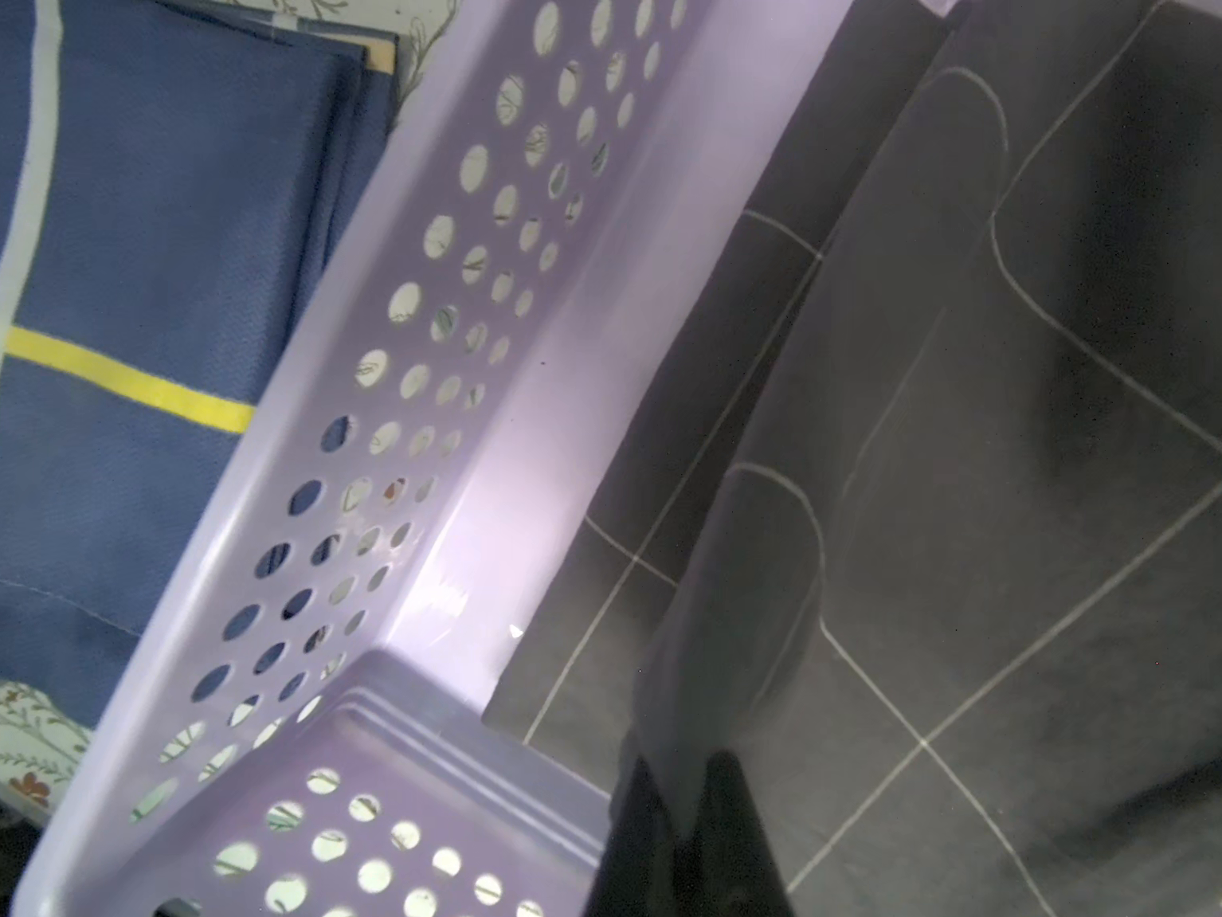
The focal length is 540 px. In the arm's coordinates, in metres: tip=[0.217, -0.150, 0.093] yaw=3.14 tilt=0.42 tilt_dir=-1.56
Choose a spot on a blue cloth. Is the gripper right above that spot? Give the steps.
Blue cloth: pixel (218, 127)
Going straight down, the gripper lands at: (677, 623)
Error right in the image ≈ -0.140 m
Error up in the image ≈ 0.150 m
Image right, in the arm's axes = (cos(yaw), sin(yaw)) = (cos(3.14), sin(3.14)) = (-1.000, 0.002)
Image up, in the arm's axes = (-sin(yaw), cos(yaw)) = (-0.002, -1.000)
Move = error right · image right + error up · image up = -0.140 · (-1.000, 0.002) + 0.150 · (-0.002, -1.000) = (0.140, -0.150) m
New position = tip + move = (0.217, -0.150) + (0.140, -0.150) = (0.357, -0.300) m
Length of the move = √(0.140² + (-0.150)²) = 0.205 m
Lined up (within 0.02 m)? 0.205 ≥ 0.02, so no
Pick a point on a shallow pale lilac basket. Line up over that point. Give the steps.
Shallow pale lilac basket: pixel (298, 805)
Going straight down, the gripper lands at: (677, 623)
Error right in the image ≈ -0.111 m
Error up in the image ≈ -0.041 m
Image right, in the arm's axes = (cos(yaw), sin(yaw)) = (cos(3.14), sin(3.14)) = (-1.000, 0.002)
Image up, in the arm's axes = (-sin(yaw), cos(yaw)) = (-0.002, -1.000)
Move = error right · image right + error up · image up = -0.111 · (-1.000, 0.002) + (-0.041) · (-0.002, -1.000) = (0.111, 0.041) m
New position = tip + move = (0.217, -0.150) + (0.111, 0.041) = (0.328, -0.109) m
Length of the move = √(0.111² + 0.041²) = 0.118 m
Lined up to begin with (within 0.02 m)? 0.118 ≥ 0.02, so no
